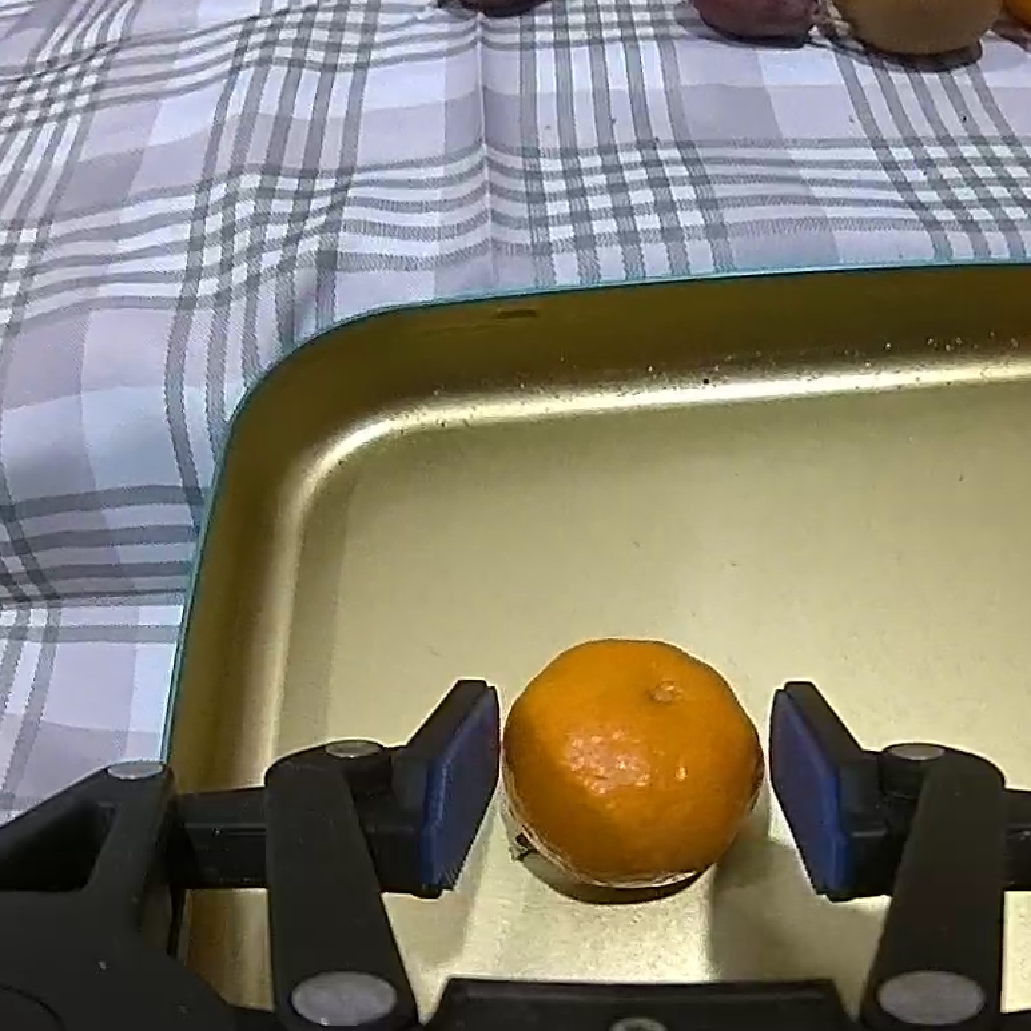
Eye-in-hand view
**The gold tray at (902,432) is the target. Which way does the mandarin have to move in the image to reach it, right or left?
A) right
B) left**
A

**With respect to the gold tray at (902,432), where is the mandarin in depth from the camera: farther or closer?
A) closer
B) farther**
A

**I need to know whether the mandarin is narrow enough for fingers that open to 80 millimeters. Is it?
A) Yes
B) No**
A

